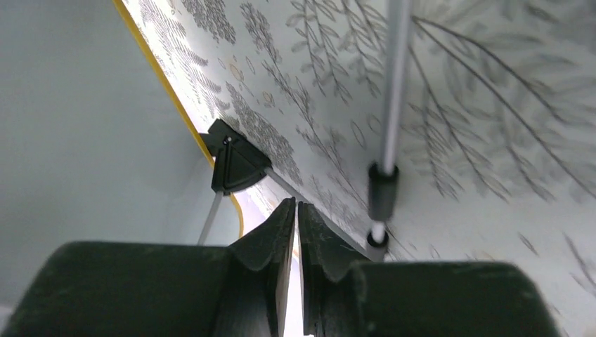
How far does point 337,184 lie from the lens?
0.145 m

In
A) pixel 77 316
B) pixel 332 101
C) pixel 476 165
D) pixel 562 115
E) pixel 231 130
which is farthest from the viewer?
pixel 231 130

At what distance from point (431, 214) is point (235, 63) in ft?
0.365

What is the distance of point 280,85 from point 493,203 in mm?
87

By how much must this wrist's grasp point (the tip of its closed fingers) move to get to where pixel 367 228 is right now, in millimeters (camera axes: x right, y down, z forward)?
(36, 10, 4)

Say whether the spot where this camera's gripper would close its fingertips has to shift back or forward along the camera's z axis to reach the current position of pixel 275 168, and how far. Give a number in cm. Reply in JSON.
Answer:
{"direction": "forward", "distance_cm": 6.6}

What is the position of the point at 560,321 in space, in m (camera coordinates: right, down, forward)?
(0.074, 0.042, 0.085)

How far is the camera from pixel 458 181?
80mm

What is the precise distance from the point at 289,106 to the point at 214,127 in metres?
0.125

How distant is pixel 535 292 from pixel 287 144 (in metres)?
0.138

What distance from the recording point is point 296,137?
0.484ft

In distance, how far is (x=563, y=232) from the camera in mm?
65

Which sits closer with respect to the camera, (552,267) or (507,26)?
(507,26)

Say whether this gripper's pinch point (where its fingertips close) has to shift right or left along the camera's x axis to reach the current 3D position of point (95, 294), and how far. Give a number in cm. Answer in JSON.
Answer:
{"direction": "left", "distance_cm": 1.9}

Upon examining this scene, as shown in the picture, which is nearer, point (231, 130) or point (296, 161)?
point (296, 161)

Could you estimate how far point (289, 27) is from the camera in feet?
0.307

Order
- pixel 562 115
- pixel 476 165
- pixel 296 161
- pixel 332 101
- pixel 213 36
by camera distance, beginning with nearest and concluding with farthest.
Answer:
pixel 562 115, pixel 476 165, pixel 332 101, pixel 213 36, pixel 296 161

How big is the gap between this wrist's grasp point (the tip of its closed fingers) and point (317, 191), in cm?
3.1

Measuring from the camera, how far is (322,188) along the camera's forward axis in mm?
166

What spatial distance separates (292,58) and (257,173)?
0.369ft

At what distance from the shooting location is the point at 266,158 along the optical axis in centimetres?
21.0

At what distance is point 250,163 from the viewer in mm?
210

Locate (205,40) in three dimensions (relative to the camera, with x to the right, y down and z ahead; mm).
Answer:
(-49, -69, 158)

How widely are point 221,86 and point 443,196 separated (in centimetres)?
14.7

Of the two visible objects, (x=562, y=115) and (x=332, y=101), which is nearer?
(x=562, y=115)

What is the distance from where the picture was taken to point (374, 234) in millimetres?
130

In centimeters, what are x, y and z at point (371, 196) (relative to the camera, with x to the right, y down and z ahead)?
(2.6, 0.9, 10.9)
